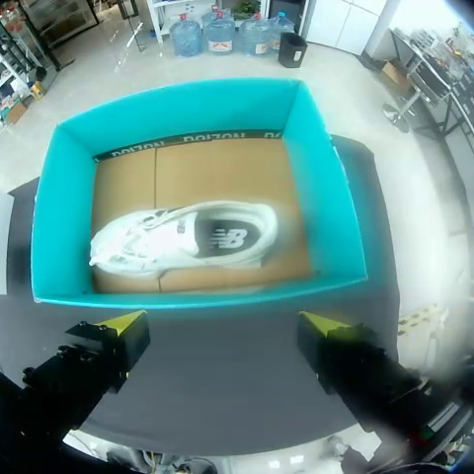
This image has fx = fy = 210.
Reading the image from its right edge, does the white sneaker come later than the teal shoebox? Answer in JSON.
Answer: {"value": "yes"}
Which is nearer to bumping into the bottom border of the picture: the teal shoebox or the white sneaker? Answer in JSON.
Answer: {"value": "the white sneaker"}
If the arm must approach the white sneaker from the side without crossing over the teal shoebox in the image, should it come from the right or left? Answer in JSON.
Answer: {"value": "left"}
